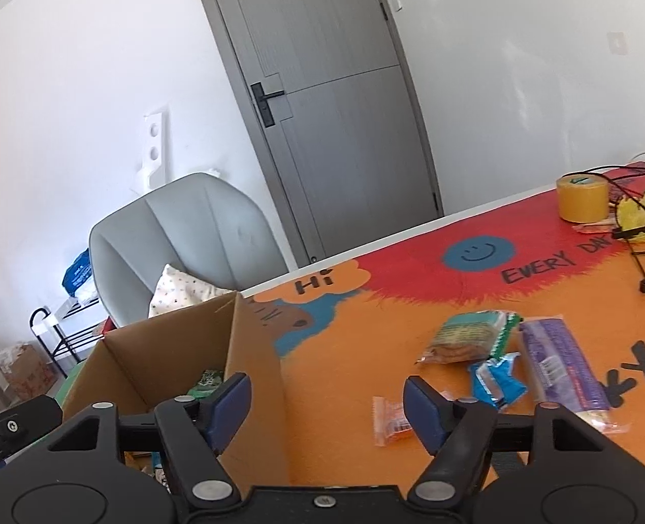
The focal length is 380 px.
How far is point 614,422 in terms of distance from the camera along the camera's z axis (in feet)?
0.604

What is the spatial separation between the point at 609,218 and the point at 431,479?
51.4 centimetres

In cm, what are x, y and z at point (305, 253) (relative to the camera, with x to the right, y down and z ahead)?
(-9.1, -4.5, 203.6)

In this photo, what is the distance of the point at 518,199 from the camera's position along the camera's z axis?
1.811ft

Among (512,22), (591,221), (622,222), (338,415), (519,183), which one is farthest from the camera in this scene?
(519,183)

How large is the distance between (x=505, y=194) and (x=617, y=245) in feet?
3.422

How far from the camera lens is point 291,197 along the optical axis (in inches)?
75.21

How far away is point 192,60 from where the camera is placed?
157.7 cm

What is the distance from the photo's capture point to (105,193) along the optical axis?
173.6 centimetres

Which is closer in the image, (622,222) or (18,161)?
(622,222)

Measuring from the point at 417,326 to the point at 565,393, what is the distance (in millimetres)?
175

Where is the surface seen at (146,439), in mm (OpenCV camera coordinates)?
(-44, 44, 80)

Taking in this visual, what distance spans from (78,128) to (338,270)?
1.814m

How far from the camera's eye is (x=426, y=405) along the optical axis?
0.098 m

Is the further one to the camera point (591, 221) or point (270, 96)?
point (270, 96)

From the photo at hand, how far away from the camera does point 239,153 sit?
178.7cm

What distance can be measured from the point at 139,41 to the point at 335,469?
6.513 ft

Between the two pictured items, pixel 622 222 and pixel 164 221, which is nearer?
pixel 622 222

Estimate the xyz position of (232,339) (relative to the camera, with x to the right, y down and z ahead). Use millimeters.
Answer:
(-60, 51, 245)

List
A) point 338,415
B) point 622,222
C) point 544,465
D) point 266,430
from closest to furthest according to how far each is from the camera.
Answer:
point 544,465
point 266,430
point 338,415
point 622,222

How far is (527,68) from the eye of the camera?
88.6 centimetres

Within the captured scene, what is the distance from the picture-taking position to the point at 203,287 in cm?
89.7

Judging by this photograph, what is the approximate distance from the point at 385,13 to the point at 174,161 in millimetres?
1299
